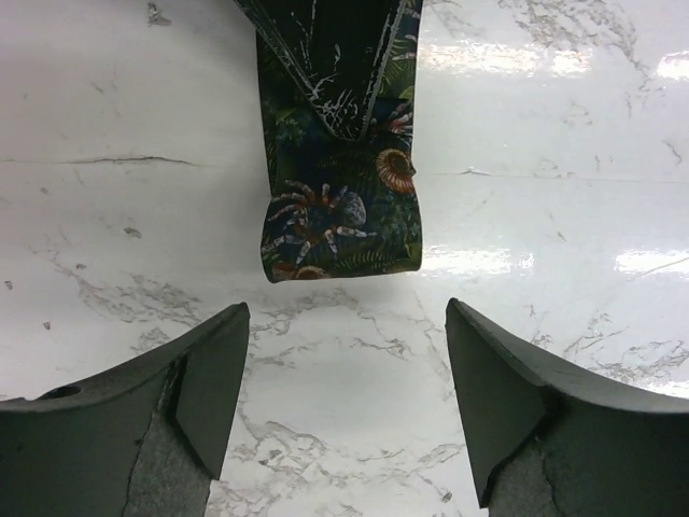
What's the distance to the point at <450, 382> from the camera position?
8.3in
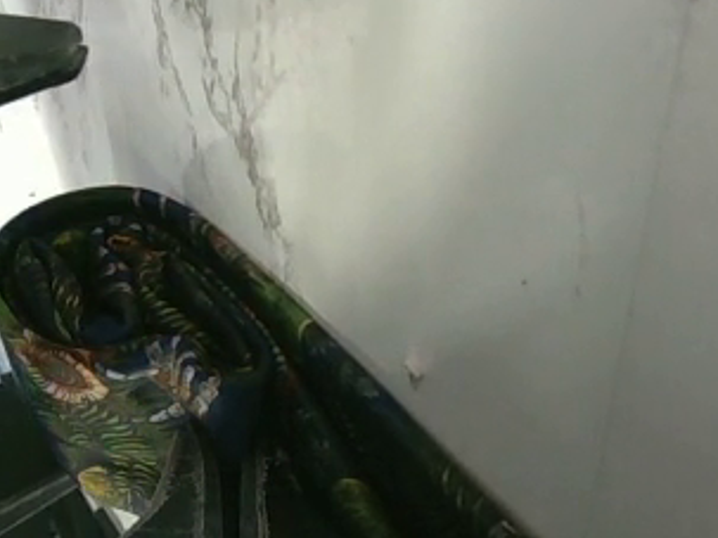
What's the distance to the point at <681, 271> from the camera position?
2.7in
